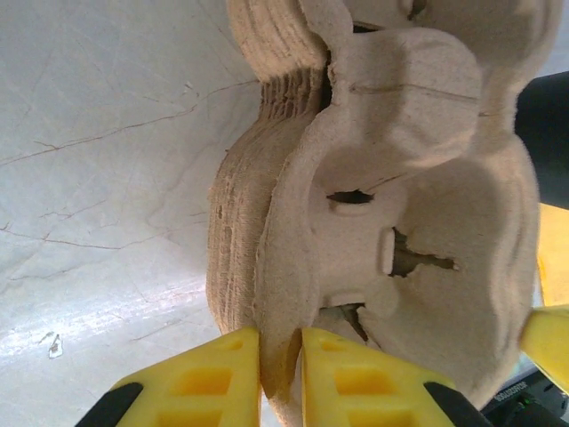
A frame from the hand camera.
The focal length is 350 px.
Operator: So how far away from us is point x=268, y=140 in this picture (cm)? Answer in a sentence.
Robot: Point x=268, y=140 has a depth from the camera of 10.5 cm.
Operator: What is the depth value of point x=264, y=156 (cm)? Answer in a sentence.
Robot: Point x=264, y=156 lies at roughly 10.0 cm from the camera.
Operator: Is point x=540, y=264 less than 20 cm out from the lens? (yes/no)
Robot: No.
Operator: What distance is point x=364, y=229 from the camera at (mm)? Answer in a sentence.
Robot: From the lens, point x=364, y=229 is about 155 mm away.
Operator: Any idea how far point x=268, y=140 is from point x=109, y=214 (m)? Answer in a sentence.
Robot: The distance of point x=268, y=140 from point x=109, y=214 is about 0.094 m.
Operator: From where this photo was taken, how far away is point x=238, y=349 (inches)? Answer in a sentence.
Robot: From where the picture was taken, point x=238, y=349 is about 3.1 in away.
